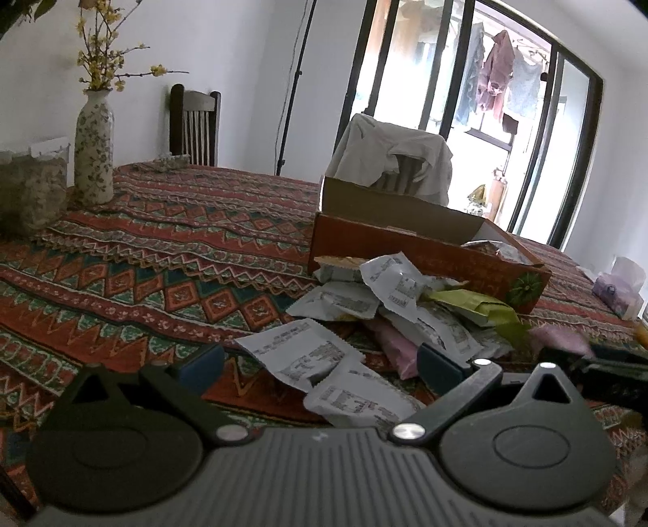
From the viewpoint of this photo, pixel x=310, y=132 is 184 cm away.
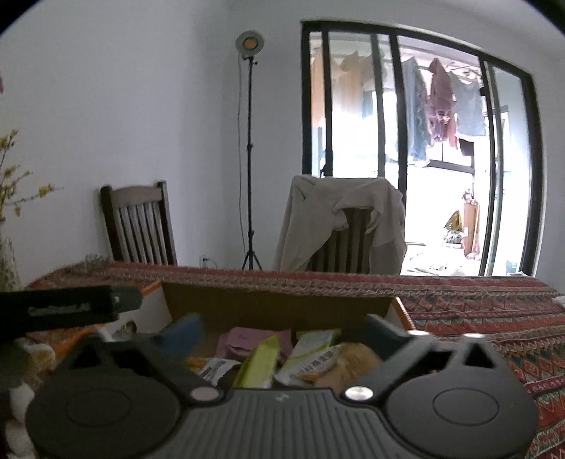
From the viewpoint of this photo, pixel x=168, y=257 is 112 cm away.
